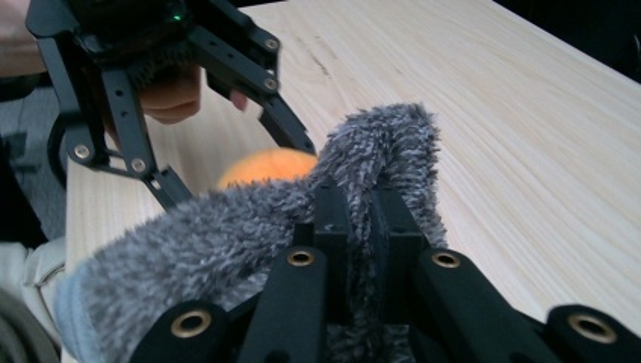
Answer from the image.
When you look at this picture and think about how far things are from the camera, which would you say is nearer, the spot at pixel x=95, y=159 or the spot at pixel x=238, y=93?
the spot at pixel x=95, y=159
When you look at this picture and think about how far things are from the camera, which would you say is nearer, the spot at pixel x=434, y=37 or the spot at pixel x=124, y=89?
the spot at pixel x=124, y=89
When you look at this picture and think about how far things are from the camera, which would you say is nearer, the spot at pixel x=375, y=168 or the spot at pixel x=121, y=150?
the spot at pixel x=375, y=168
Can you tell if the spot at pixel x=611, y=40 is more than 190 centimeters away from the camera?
no
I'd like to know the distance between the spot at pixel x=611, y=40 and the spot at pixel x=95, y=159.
179.4 centimeters
